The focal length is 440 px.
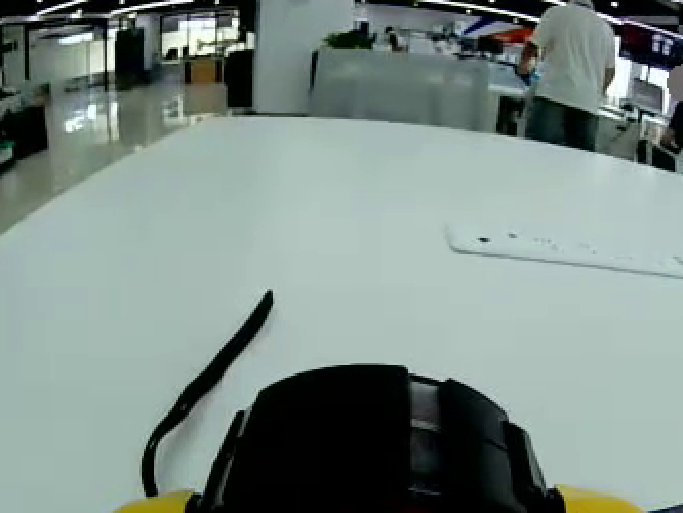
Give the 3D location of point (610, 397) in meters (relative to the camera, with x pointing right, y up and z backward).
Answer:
(0.142, -0.075, -0.191)

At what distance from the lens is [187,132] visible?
28.65 inches

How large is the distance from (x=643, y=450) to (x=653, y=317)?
0.145 metres

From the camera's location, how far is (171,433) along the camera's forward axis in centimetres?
17.0

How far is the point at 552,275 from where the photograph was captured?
1.016 ft

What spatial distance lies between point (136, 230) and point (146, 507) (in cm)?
31.4

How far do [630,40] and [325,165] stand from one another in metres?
3.532

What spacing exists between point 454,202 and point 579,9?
8.430 feet

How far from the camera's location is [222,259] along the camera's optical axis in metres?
0.312

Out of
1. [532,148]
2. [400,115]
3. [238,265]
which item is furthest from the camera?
[400,115]

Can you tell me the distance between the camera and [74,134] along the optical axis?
4131 mm

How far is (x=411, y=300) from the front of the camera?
0.896 ft

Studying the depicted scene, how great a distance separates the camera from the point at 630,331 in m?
0.245

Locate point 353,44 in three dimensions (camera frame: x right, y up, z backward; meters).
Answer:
(0.061, 1.731, -3.251)

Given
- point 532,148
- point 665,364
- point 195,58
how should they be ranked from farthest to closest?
1. point 195,58
2. point 532,148
3. point 665,364

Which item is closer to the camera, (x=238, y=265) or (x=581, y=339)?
(x=581, y=339)

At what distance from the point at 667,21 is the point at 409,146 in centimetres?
693.1

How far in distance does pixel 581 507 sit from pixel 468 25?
20.771 feet

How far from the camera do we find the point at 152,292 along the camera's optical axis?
0.883ft

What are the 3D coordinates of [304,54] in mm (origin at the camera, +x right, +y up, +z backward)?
(-504, 2485, -4951)

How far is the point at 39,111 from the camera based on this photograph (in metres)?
3.740

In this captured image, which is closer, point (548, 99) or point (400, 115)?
point (400, 115)

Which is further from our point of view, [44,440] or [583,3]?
[583,3]
